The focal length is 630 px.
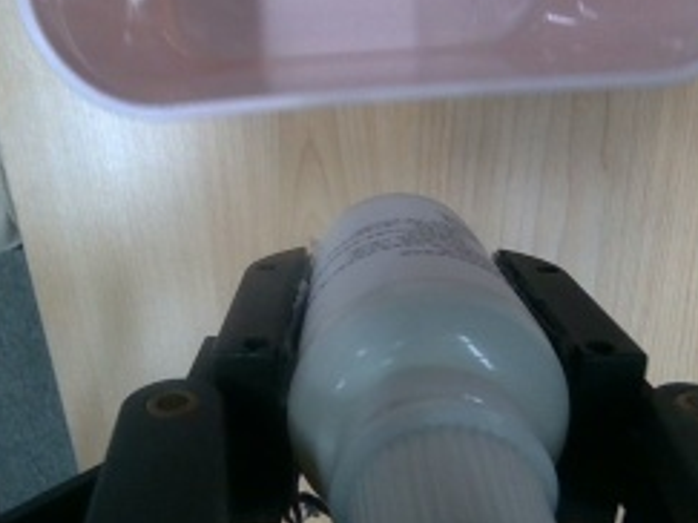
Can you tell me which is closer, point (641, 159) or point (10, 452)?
point (641, 159)

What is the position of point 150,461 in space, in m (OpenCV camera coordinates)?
(-0.020, 0.020, 0.063)

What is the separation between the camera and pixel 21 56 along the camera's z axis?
0.790 ft

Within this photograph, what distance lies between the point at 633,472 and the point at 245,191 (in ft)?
0.703

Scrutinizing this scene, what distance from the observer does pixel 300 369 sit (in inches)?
3.08

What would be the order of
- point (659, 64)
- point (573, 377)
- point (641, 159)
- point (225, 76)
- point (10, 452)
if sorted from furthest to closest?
point (10, 452) > point (641, 159) > point (225, 76) > point (659, 64) > point (573, 377)

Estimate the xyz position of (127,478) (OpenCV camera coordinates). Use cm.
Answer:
(-2.2, 2.1, 6.0)

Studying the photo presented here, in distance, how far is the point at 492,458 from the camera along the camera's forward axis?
63 mm

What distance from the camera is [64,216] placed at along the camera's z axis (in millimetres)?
264

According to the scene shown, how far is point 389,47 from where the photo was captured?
25.0 cm

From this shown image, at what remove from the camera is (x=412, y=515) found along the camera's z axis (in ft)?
0.191

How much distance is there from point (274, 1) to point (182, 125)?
0.061 metres

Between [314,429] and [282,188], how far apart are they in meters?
0.202

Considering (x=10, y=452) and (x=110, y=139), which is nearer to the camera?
(x=110, y=139)

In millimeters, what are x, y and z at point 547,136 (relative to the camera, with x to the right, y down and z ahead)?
(85, -53, 270)

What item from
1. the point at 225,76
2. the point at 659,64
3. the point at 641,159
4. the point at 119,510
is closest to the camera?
the point at 119,510

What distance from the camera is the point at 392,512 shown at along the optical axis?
60 mm

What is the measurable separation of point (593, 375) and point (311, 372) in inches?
1.37

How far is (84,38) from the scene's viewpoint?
136 millimetres

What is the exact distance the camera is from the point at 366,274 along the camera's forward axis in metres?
0.084

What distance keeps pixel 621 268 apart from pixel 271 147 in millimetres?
172

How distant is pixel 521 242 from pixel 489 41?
0.089 m

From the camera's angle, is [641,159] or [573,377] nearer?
[573,377]
